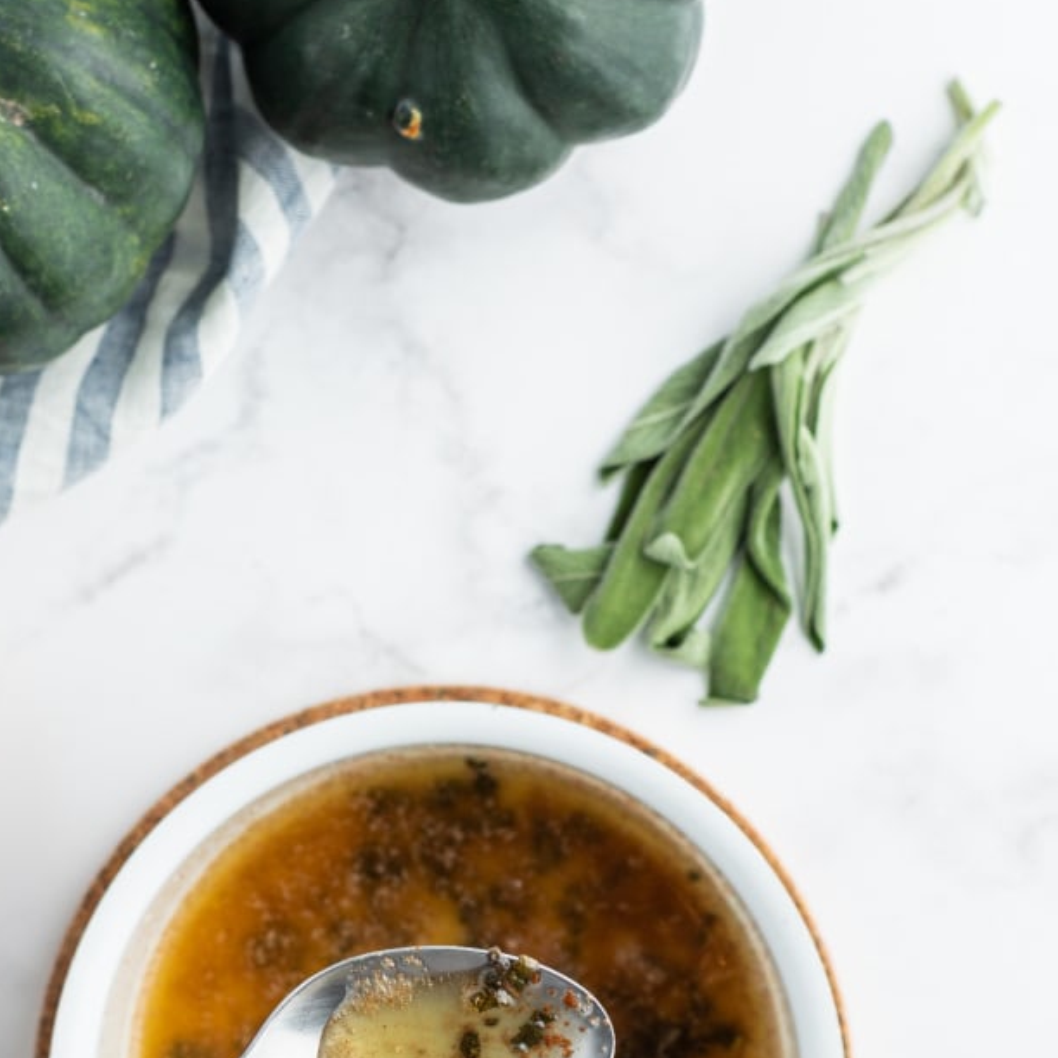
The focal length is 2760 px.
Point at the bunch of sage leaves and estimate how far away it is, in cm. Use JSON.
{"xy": [749, 448], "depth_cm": 61.3}
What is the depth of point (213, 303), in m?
0.599
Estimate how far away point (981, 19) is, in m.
0.620
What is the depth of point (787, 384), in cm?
60.8
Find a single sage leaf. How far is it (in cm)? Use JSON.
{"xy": [631, 559], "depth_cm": 61.3}
